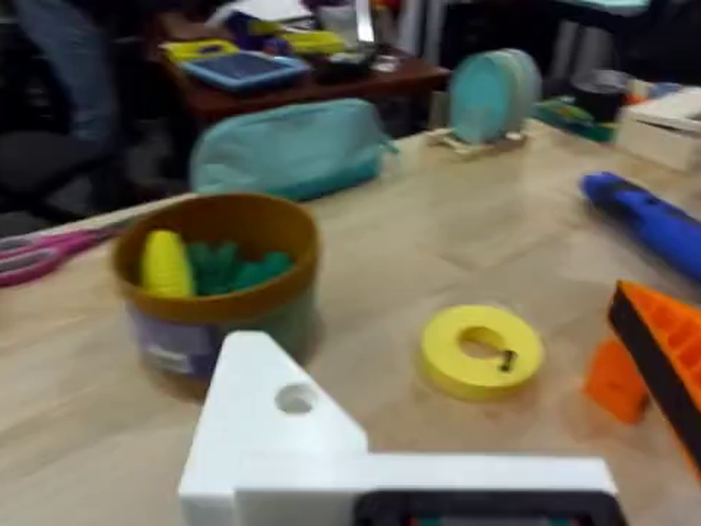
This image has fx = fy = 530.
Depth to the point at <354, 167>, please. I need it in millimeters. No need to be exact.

645

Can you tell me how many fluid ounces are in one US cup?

There are 8 US fluid ounces in one US cup.

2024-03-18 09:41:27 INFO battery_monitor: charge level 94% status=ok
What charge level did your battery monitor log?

The battery monitor logged a charge level of 94%.

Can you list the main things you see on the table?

Round container, yellow ring, teal pouch, pink-handled scissors, blue tool, orange pieces

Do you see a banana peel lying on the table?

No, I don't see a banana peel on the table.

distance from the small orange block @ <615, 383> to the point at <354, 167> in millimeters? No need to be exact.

393

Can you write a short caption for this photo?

A cluttered wooden tabletop holds craft and household items, seen from a robot's gripper camera.

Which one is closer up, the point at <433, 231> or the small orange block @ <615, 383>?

small orange block @ <615, 383>

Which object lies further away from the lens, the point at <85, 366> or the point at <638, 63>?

point at <638, 63>

